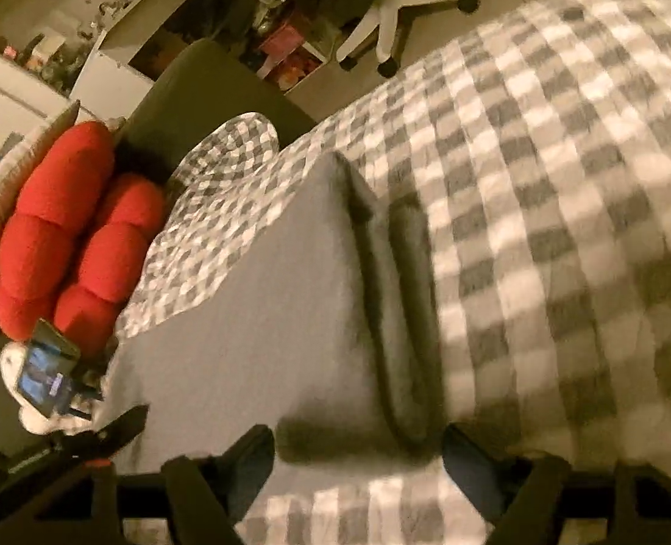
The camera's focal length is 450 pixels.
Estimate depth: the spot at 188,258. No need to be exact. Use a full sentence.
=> From the lens, the spot at 188,258 is about 47 cm away.
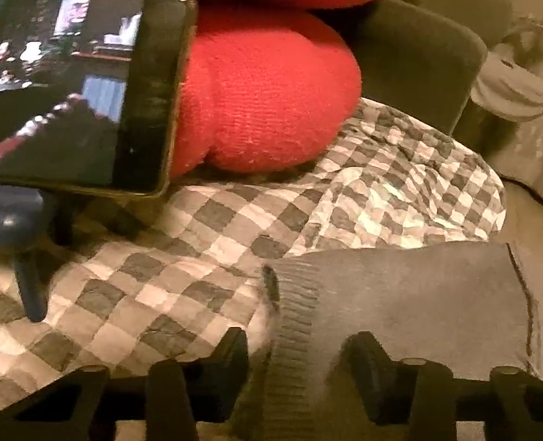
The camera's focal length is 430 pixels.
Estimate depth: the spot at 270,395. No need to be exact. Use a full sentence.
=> From the lens, the spot at 270,395 is about 14 cm away.
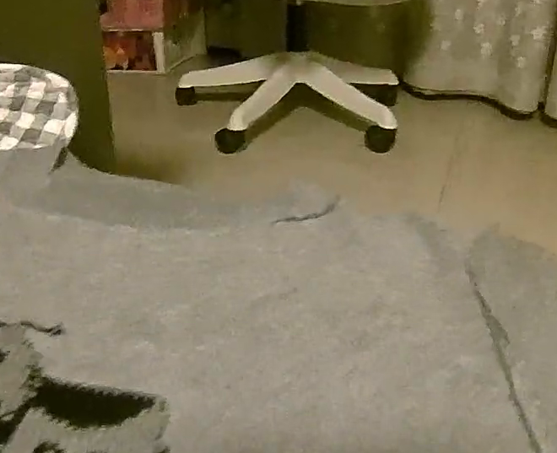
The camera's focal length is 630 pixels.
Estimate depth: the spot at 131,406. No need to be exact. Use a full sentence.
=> From the lens, the spot at 131,406 is about 19 cm away.
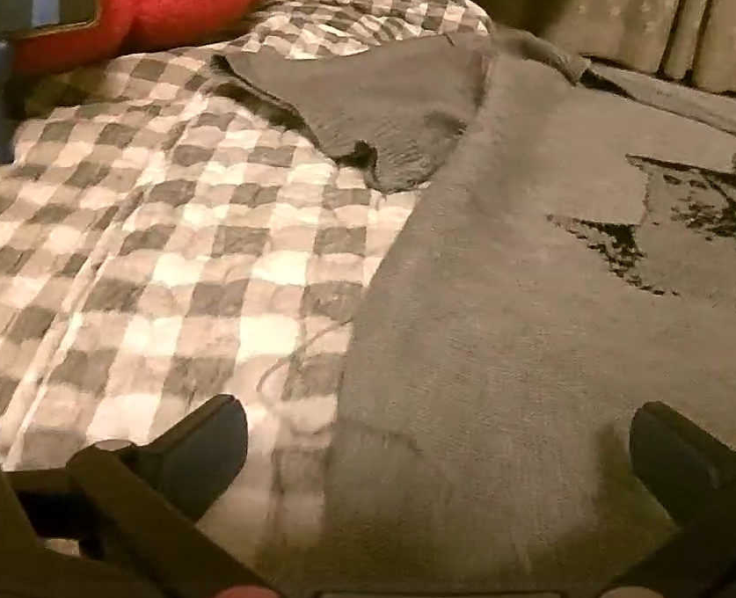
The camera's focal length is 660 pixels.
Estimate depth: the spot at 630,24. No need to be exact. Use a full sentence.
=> From the lens, the spot at 630,24 is about 168 cm away.
